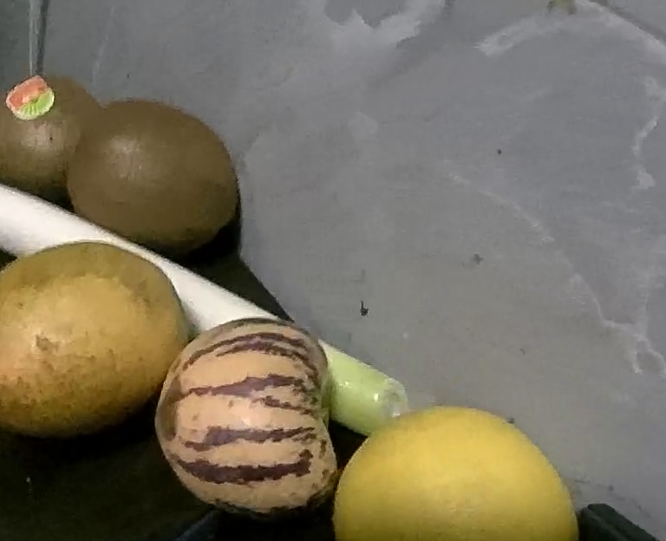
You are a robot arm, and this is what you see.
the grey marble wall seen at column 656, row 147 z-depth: 11.4 centimeters.
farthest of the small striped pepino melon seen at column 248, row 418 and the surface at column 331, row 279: The surface at column 331, row 279.
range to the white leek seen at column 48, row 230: 20.9 centimeters.
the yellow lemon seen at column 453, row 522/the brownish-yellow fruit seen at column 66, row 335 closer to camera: The yellow lemon.
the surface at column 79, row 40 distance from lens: 38.1 centimeters.
